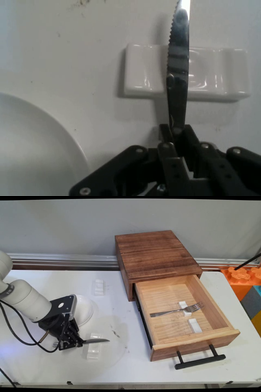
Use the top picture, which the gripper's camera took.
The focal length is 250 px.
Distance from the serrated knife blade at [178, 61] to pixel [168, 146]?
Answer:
6.9 cm
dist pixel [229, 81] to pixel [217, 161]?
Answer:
10.5 cm
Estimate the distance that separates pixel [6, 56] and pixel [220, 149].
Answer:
19.8 cm
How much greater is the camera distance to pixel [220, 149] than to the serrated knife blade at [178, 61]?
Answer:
3.3 cm
